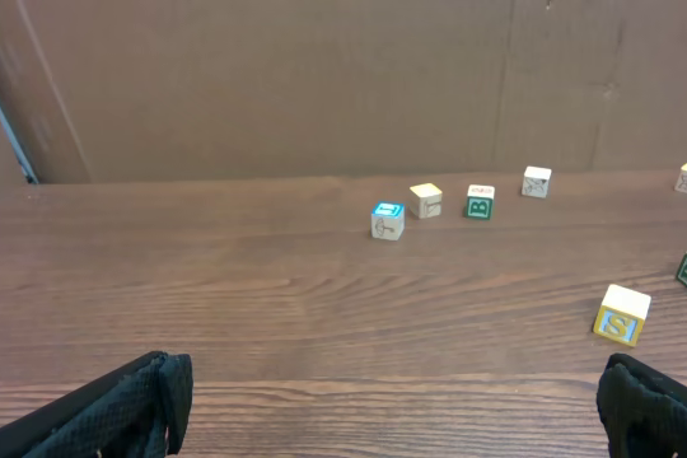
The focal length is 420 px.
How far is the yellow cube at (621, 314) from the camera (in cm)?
33.3
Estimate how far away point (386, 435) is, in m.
0.261
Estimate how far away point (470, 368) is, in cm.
30.5
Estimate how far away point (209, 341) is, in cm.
33.7
